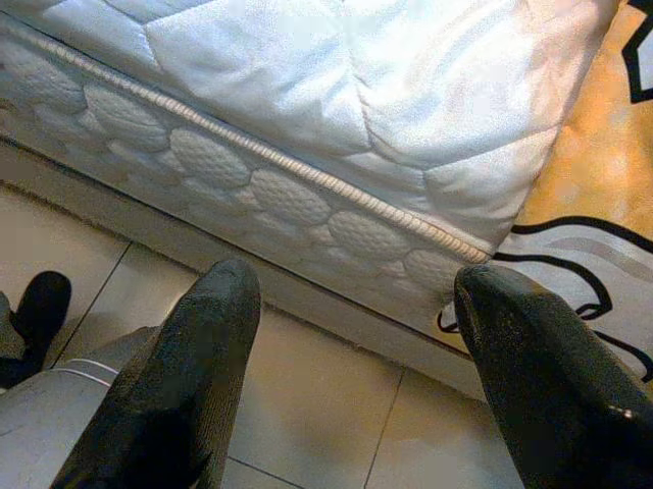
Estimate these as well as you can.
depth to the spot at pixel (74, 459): 0.056 m
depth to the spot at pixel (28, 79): 0.328 m
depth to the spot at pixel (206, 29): 0.243 m
